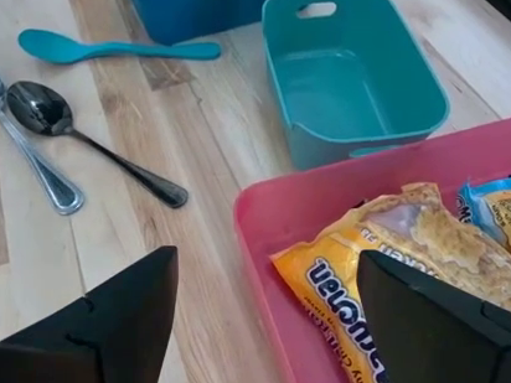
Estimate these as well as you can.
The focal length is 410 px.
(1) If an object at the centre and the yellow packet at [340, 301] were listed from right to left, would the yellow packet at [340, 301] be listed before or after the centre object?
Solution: Before
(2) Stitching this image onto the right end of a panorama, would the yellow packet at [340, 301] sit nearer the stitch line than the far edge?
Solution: No
